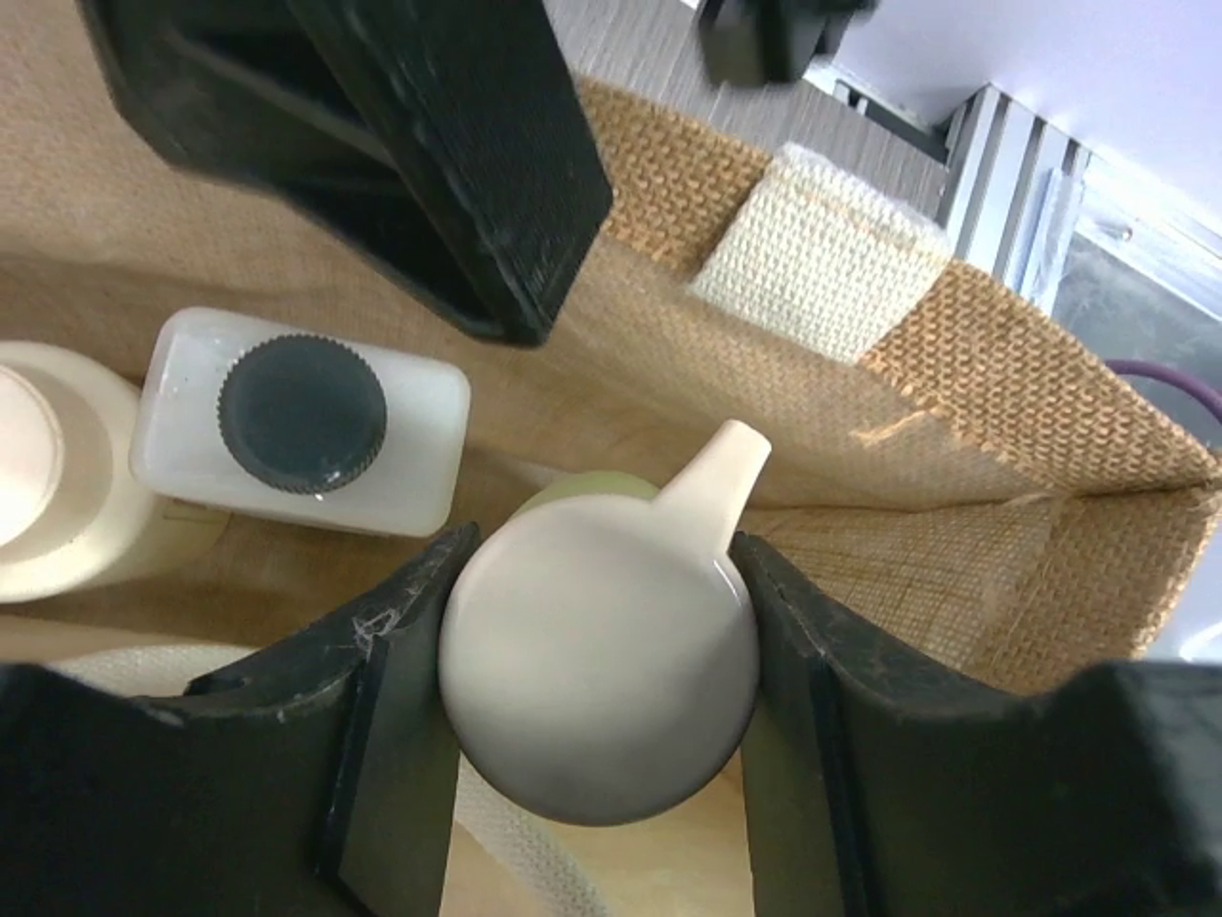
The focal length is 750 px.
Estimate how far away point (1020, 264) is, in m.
0.467
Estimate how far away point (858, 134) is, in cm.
44.4
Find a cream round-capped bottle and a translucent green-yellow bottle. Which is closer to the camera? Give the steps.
Cream round-capped bottle: at (58, 488), depth: about 16.9 cm
Translucent green-yellow bottle: at (598, 669), depth: about 10.9 cm
Comparison: 10.9 < 16.9
Closer: translucent green-yellow bottle
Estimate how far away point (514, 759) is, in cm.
10.8
